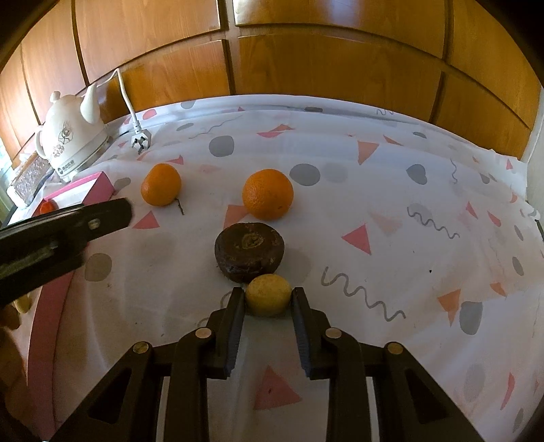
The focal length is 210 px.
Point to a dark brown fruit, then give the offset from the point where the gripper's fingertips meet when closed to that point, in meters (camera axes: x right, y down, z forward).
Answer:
(250, 250), offset (-0.011, -0.029, -0.005)

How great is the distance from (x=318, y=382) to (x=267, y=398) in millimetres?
29

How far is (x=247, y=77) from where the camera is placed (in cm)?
28.2

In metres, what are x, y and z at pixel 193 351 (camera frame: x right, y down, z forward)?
(-0.027, 0.042, 0.065)

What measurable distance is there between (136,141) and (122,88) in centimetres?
9.7

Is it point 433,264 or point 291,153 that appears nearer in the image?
point 433,264

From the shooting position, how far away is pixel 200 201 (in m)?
0.18

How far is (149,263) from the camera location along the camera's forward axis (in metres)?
0.14

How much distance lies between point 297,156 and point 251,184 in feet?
0.29

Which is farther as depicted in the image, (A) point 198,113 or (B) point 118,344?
(A) point 198,113

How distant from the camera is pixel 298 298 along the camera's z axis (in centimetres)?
10.4

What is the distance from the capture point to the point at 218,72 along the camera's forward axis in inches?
10.90

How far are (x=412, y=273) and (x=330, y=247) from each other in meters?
0.07

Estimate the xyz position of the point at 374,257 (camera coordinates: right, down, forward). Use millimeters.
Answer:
(79, 15, 140)

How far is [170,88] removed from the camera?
11.73 inches

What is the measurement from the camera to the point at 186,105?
295 millimetres

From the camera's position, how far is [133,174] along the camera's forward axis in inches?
8.08

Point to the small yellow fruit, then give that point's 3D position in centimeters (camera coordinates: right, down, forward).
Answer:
(268, 295), at (0.1, 3.1, 10.8)

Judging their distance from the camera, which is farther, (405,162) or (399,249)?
(405,162)
